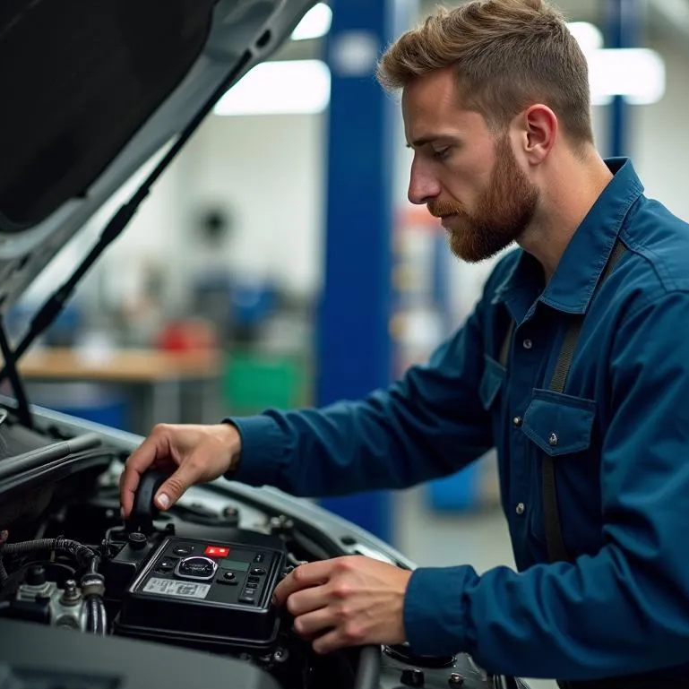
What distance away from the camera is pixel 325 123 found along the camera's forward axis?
3.00m

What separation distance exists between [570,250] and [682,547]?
444 millimetres

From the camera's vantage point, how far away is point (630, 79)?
655 cm

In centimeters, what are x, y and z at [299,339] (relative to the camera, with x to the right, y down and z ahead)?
(-48, -6, 999)

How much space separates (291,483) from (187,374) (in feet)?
15.7

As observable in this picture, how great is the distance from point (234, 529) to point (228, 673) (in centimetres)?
57

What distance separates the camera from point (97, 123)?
1.49 meters

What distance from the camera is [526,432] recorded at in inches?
49.1

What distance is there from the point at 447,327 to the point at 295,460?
6.20m

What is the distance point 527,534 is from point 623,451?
0.29m

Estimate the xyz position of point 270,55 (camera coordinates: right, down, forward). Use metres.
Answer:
(-0.13, -0.51, 1.61)

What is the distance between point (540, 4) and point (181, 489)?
899 mm

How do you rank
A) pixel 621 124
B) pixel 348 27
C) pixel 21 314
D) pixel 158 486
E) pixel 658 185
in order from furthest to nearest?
pixel 658 185, pixel 21 314, pixel 621 124, pixel 348 27, pixel 158 486

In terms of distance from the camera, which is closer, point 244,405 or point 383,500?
point 383,500

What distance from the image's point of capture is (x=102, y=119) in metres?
1.49

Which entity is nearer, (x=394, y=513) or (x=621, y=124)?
(x=394, y=513)

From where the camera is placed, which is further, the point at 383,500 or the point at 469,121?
the point at 383,500

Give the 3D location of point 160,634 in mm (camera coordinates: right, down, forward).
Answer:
(-216, 341, 1105)

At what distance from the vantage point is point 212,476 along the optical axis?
1.49 metres

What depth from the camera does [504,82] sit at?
1.23 m

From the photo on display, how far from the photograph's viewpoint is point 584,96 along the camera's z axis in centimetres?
130

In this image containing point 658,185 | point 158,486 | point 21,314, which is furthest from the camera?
point 658,185

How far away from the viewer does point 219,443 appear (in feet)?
4.91
